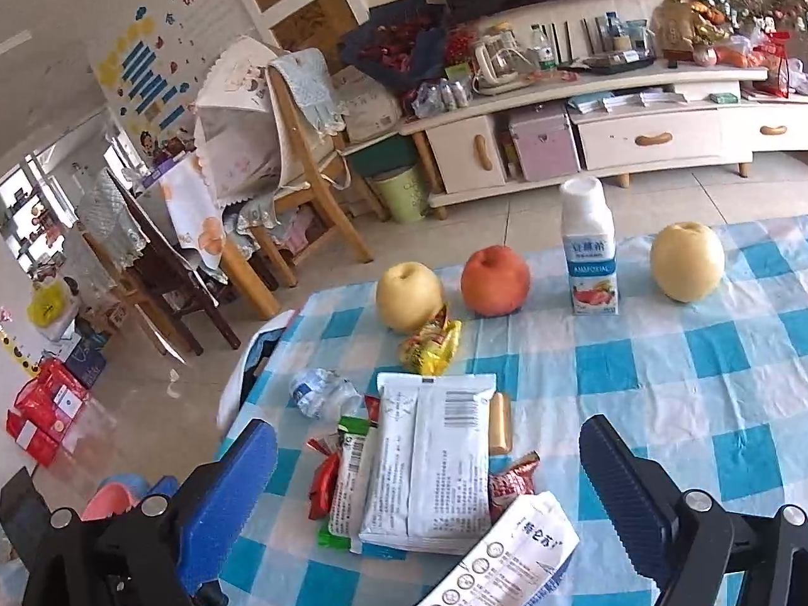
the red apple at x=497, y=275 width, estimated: 3 inches
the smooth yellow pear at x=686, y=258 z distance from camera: 12 inches
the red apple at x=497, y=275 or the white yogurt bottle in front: the white yogurt bottle
